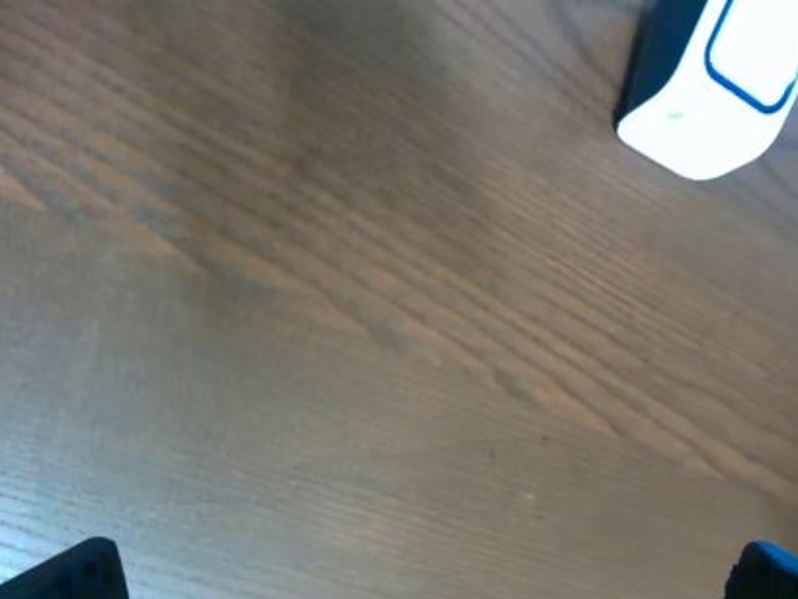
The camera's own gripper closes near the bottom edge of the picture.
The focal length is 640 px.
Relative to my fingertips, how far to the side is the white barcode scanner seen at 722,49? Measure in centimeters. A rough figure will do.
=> 17 cm right to line up with the white barcode scanner seen at 722,49.
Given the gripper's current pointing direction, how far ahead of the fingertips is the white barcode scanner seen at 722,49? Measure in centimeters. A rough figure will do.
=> The white barcode scanner seen at 722,49 is 32 cm ahead.
